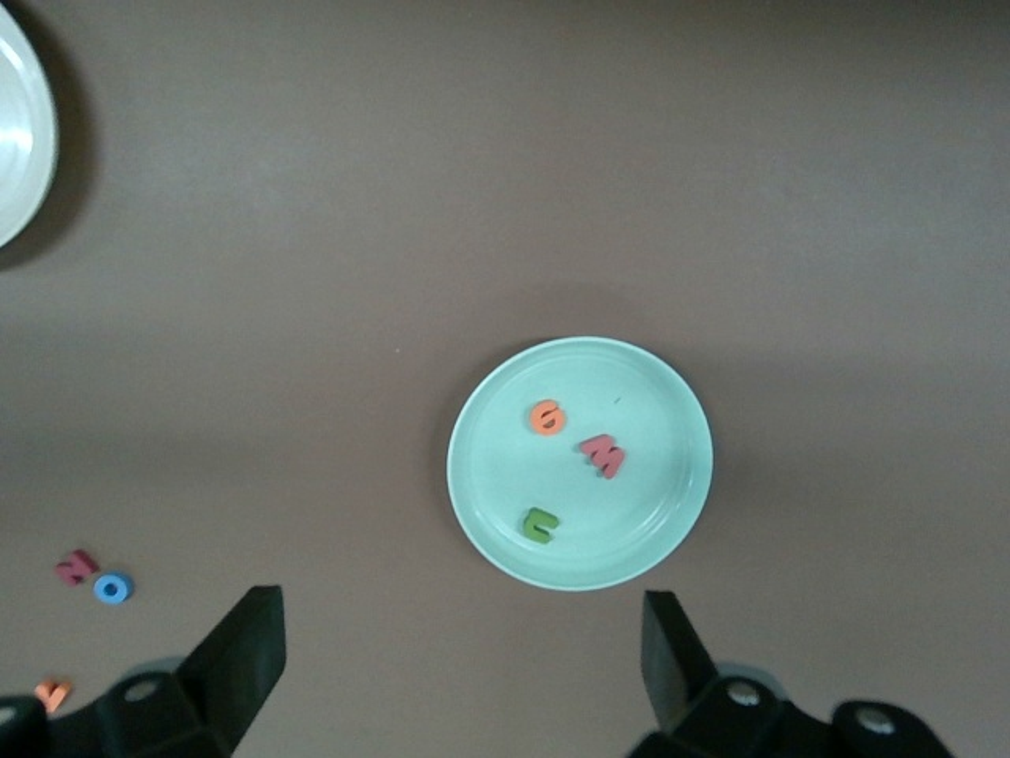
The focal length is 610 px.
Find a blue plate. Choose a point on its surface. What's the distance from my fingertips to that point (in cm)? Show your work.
Where the fingertips would meet: at (468, 603), depth: about 16.4 cm
Blue plate: at (622, 521), depth: about 48.6 cm
Ahead = object depth - fingertip depth = 48.6 - 16.4 = 32.2 cm
Right of the fingertips: about 10.1 cm
Down from the fingertips: about 5.2 cm
Distance = sqrt(ahead^2 + right^2 + down^2) = sqrt(32.2^2 + 10.1^2 + 5.2^2) = 34.1 cm
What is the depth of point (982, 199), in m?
0.450
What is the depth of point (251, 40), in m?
0.411
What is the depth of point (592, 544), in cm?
48.7
